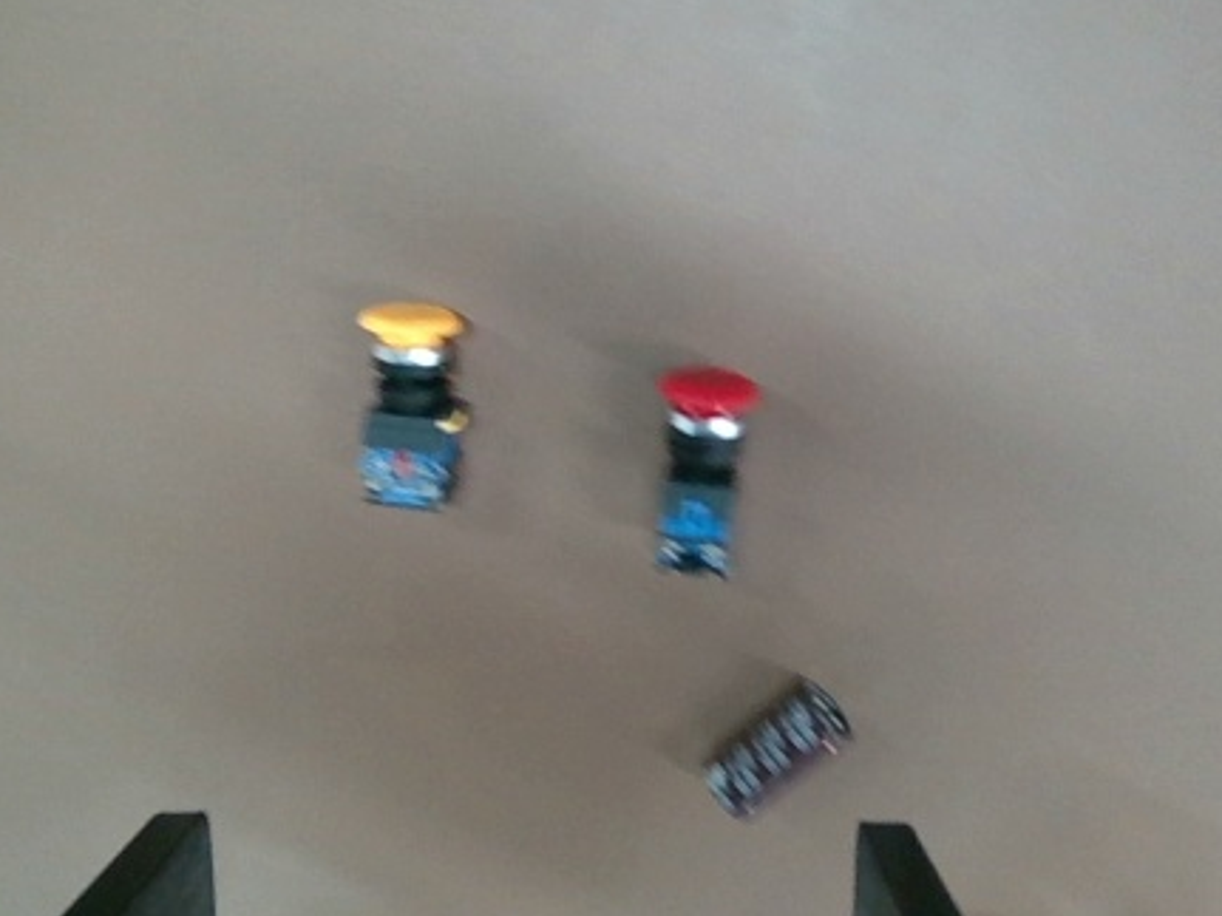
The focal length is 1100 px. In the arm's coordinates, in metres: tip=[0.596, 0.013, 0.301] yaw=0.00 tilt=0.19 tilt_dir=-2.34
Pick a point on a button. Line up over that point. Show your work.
Button: pixel (704, 460)
Going straight down, the gripper lands at: (672, 429)
Error right in the picture ≈ 0.012 m
Error up in the picture ≈ -0.012 m
Picture right, in the arm's axes = (cos(yaw), sin(yaw)) = (cos(0.00), sin(0.00)) = (1.000, 0.000)
Picture up, in the arm's axes = (-sin(yaw), cos(yaw)) = (0.000, 1.000)
Move = error right × picture right + error up × picture up = 0.012 × (1.000, 0.000) + (-0.012) × (0.000, 1.000) = (0.012, -0.012) m
Target = tip + move = (0.596, 0.013) + (0.012, -0.012) = (0.608, 0.001) m
Distance to move = √(0.012² + (-0.012)²) = 0.017 m
Already lined up (within 0.02 m)? 0.017 < 0.02, so yes
